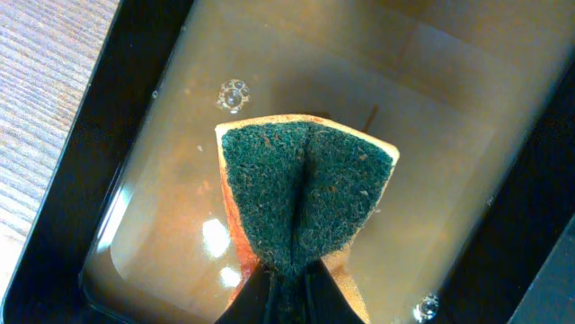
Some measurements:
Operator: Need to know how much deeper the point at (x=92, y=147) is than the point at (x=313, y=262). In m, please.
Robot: 0.040 m
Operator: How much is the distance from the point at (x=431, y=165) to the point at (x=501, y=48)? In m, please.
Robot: 0.065 m
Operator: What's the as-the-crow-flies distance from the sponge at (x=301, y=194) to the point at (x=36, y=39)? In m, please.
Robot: 0.162 m
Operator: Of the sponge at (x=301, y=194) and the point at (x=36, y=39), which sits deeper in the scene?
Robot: the point at (x=36, y=39)
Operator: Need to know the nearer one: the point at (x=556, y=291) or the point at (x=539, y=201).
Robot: the point at (x=539, y=201)
